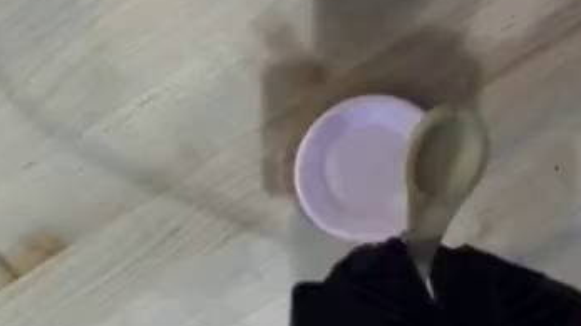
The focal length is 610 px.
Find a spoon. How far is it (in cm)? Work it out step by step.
Position in the image: (441, 174)
Edges: (406, 175), (463, 203)
Apparent size = sqrt((463 - 406)^2 + (203 - 175)^2) = 64 px
Physical size ≈ 2.1 cm
Distance from the camera = focal length * physical size / apparent size = 610 * 2.1 / 64 = 20.0 cm
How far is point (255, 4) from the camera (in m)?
0.289
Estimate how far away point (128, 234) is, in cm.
33.2
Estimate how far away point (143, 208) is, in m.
0.327
